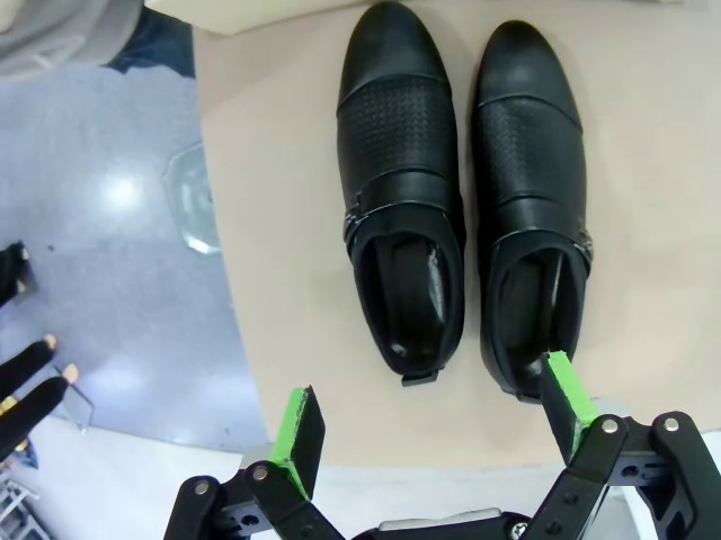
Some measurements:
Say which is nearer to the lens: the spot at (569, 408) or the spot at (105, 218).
the spot at (569, 408)
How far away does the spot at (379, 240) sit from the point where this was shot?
~25.1 cm
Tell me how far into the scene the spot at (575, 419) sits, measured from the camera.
~9.7 cm
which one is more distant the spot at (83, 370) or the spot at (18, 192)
the spot at (83, 370)
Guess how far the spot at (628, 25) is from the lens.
~24.3 cm
